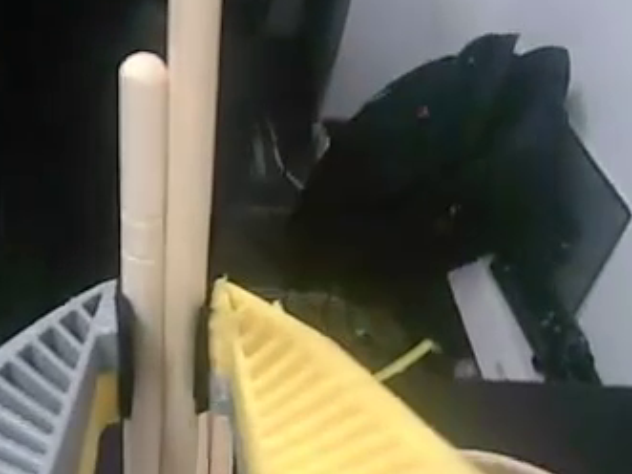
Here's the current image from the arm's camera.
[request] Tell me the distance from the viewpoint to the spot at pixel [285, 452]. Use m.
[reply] 0.092m
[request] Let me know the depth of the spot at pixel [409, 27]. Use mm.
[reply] 1238mm
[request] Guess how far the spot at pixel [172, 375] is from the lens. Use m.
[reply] 0.130m
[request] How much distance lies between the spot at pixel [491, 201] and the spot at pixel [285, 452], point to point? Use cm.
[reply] 96.4cm
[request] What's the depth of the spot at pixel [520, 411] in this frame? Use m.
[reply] 0.459m
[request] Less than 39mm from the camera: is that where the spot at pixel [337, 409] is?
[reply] No
